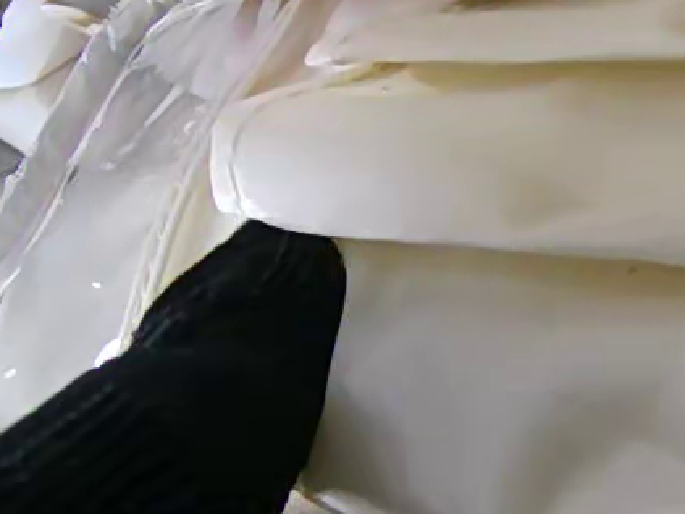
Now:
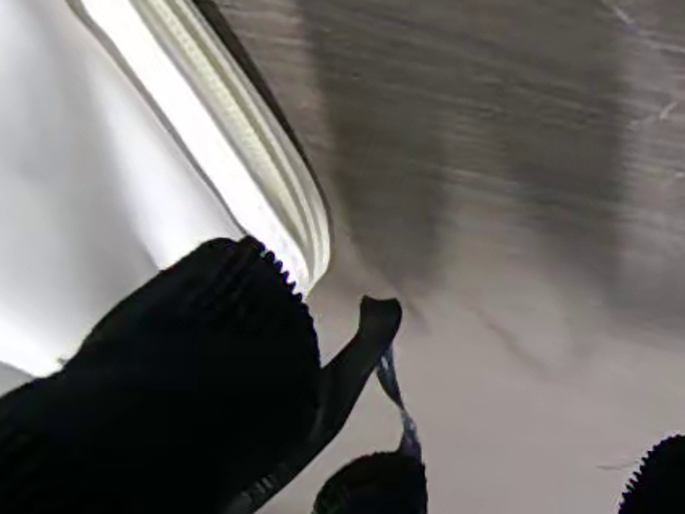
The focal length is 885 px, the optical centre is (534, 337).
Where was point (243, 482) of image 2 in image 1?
on the gripper
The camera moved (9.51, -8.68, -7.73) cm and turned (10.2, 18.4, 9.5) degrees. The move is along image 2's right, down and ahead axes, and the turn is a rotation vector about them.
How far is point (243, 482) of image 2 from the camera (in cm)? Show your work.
Match in image 1: it moves with the camera, so can't triangulate
Estimated depth ≈ 7.8 cm
